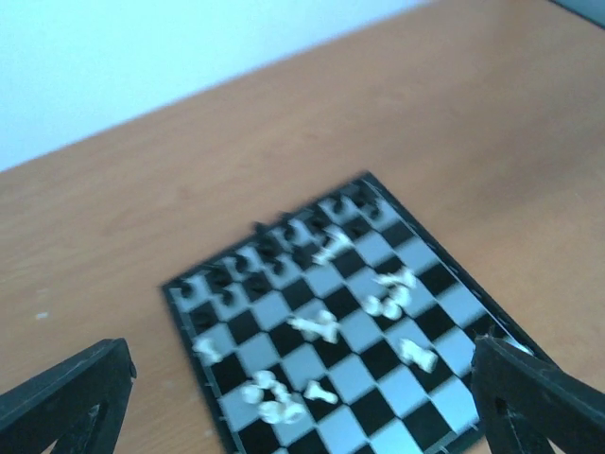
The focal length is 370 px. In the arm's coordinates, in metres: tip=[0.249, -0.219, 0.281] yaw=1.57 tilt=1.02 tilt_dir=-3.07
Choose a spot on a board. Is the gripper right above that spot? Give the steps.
Board: at (395, 407)
Going straight down, the gripper lands at: (334, 436)
Error right in the image ≈ 0.053 m
Error up in the image ≈ 0.022 m
Image right, in the arm's axes = (cos(yaw), sin(yaw)) = (cos(1.57), sin(1.57)) = (0.001, 1.000)
Image up, in the arm's axes = (-sin(yaw), cos(yaw)) = (-1.000, 0.001)
Move = error right × image right + error up × image up = 0.053 × (0.001, 1.000) + 0.022 × (-1.000, 0.001) = (-0.022, 0.053) m
New position = tip + move = (0.249, -0.219) + (-0.022, 0.053) = (0.227, -0.166) m
Distance to move = √((-0.022)² + 0.053²) = 0.057 m
Lined up (within 0.02 m)? 0.057 ≥ 0.02, so no
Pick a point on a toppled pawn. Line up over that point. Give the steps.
Toppled pawn: at (410, 352)
Going straight down, the gripper lands at: (334, 436)
Error right in the image ≈ 0.071 m
Error up in the image ≈ 0.065 m
Image right, in the arm's axes = (cos(yaw), sin(yaw)) = (cos(1.57), sin(1.57)) = (0.001, 1.000)
Image up, in the arm's axes = (-sin(yaw), cos(yaw)) = (-1.000, 0.001)
Move = error right × image right + error up × image up = 0.071 × (0.001, 1.000) + 0.065 × (-1.000, 0.001) = (-0.065, 0.071) m
New position = tip + move = (0.249, -0.219) + (-0.065, 0.071) = (0.184, -0.148) m
Distance to move = √((-0.065)² + 0.071²) = 0.096 m
Lined up before moving (within 0.02 m)? 0.096 ≥ 0.02, so no
